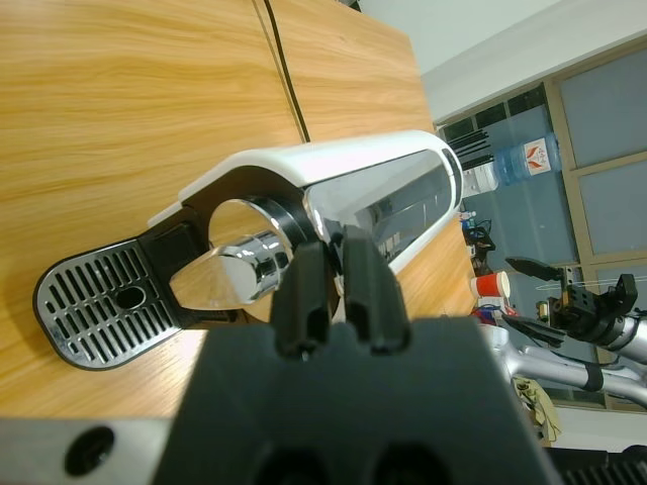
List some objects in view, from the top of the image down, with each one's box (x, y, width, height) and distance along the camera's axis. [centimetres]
- white coffee machine: [34, 131, 429, 239], 12.6 cm
- blue water bottle: [494, 132, 67, 54], 180.5 cm

